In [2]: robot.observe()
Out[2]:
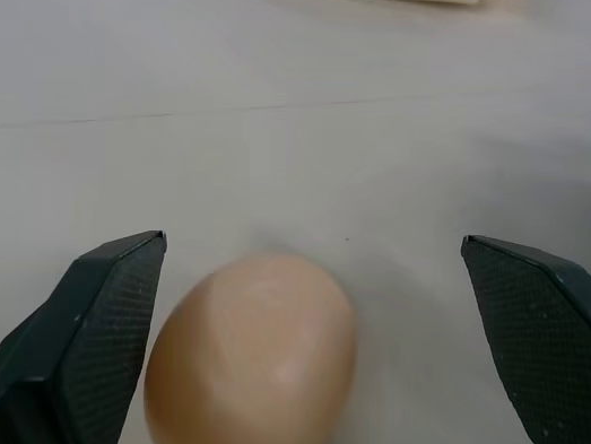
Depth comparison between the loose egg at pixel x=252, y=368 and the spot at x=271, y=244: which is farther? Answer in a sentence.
The farther one is the spot at x=271, y=244.
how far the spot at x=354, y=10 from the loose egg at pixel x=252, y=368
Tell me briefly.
Close to 0.266 m.
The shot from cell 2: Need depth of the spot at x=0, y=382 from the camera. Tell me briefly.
Roughly 0.055 m from the viewpoint.
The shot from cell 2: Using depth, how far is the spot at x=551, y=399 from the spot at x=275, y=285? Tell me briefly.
Somewhere around 0.052 m.
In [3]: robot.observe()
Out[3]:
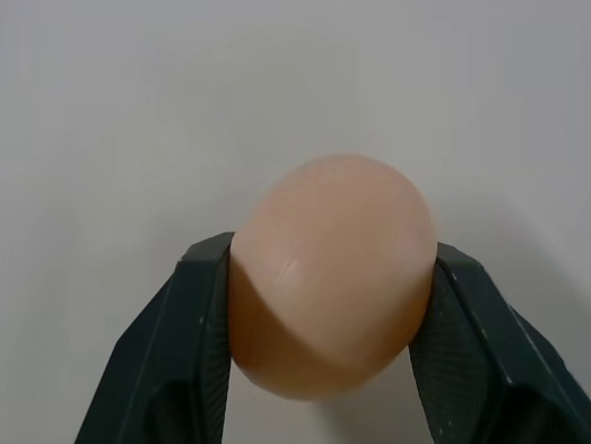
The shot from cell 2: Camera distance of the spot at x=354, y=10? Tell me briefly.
About 0.284 m.
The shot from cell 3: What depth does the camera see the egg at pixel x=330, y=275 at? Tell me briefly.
Somewhere near 0.074 m.
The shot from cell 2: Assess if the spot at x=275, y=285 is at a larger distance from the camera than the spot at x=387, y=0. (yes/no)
no
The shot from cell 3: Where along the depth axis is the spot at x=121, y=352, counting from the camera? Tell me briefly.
Roughly 0.063 m.
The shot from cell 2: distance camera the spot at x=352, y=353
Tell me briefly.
Roughly 0.098 m from the viewpoint.
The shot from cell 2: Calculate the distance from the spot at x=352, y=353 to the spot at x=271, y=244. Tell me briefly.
roughly 0.054 m
